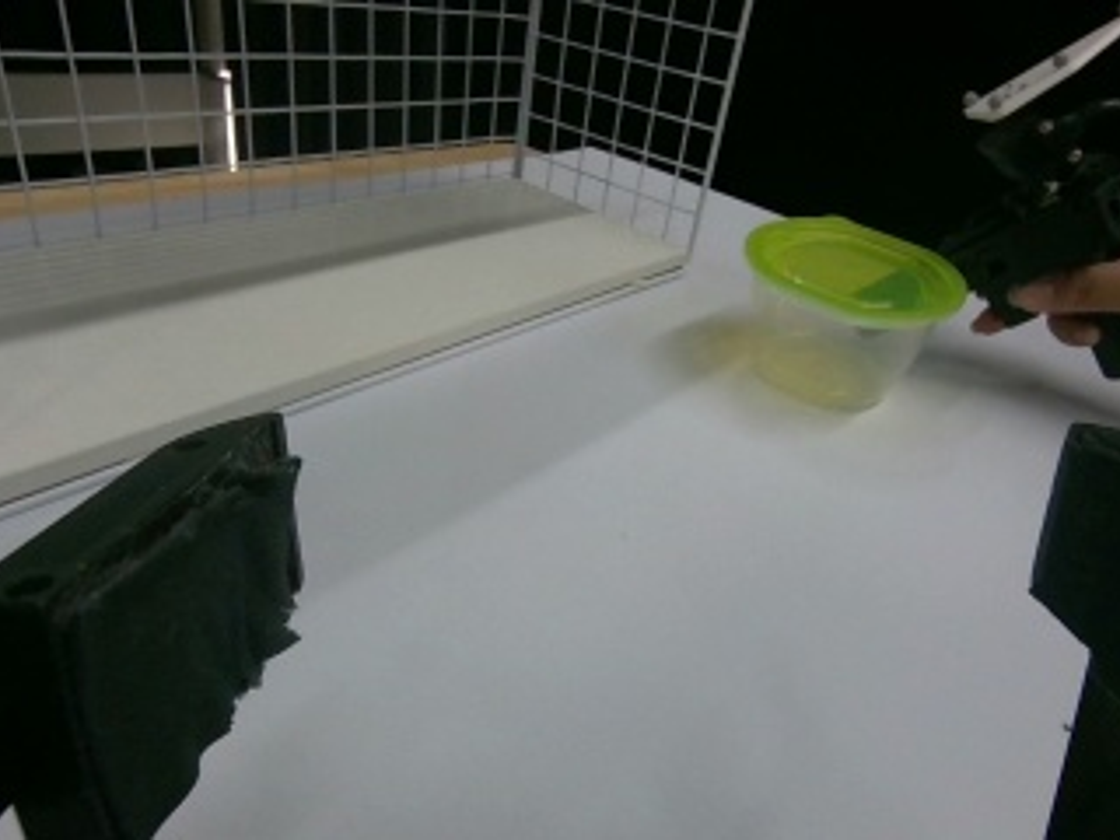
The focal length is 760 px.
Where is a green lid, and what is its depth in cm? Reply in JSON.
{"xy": [855, 271], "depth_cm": 40.5}
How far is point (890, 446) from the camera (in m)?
0.35
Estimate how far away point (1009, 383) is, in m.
0.44
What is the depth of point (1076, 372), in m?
0.47
